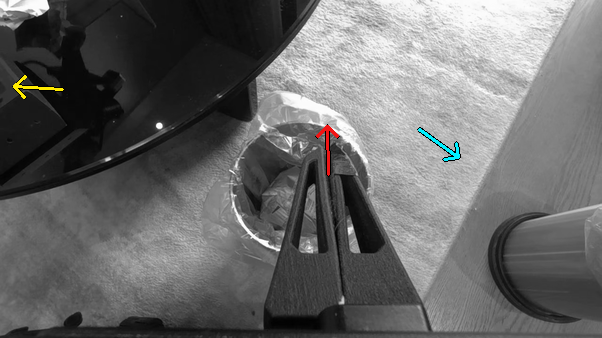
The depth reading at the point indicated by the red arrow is 42.1 cm.
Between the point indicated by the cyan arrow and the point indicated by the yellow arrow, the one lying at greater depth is the point indicated by the cyan arrow.
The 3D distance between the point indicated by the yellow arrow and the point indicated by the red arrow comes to 34.1 cm.
